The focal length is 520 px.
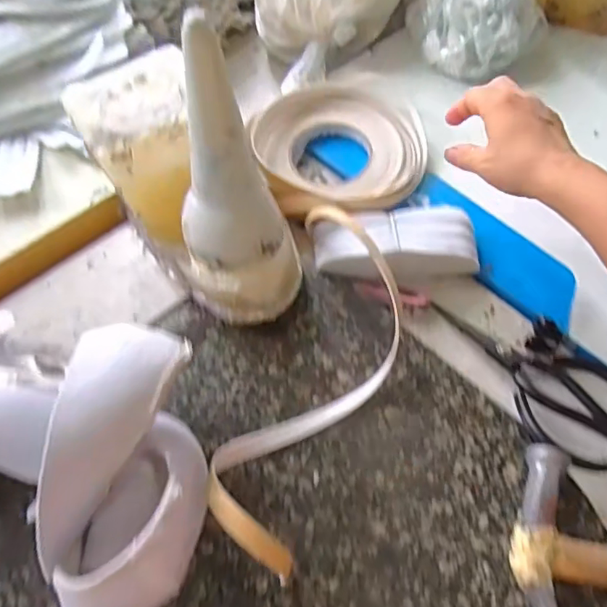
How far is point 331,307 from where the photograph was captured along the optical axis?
0.428 meters

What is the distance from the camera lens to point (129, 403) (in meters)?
0.292

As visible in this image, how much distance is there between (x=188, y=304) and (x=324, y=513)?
19.9 cm

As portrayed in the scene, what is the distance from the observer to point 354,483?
0.352m

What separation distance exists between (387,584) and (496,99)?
33.2cm

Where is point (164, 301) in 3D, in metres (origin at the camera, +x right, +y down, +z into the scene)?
(-0.115, 0.000, 0.478)

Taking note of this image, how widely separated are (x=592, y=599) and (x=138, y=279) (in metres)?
0.428

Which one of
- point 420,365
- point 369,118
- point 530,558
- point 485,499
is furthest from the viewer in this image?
point 369,118

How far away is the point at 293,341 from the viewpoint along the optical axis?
1.362 ft

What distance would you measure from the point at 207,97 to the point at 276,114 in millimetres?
218

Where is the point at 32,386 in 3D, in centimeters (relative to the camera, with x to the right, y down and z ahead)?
(-14.4, 4.6, 30.9)

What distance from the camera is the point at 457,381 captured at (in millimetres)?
382

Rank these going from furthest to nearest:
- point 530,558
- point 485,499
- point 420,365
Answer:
point 420,365
point 485,499
point 530,558

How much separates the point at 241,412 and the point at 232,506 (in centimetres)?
9.6

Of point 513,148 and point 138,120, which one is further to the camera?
point 138,120

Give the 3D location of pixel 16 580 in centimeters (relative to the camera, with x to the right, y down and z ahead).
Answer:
(-17.4, 17.3, 34.5)

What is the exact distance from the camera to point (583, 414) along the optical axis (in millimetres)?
367

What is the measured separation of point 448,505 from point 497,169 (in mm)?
231

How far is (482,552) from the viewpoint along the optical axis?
0.317 meters

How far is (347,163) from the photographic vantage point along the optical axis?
0.531m

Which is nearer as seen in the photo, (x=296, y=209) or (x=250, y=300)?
(x=250, y=300)

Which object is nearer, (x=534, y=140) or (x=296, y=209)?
(x=534, y=140)

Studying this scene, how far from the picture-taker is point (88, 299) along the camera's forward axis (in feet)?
1.572
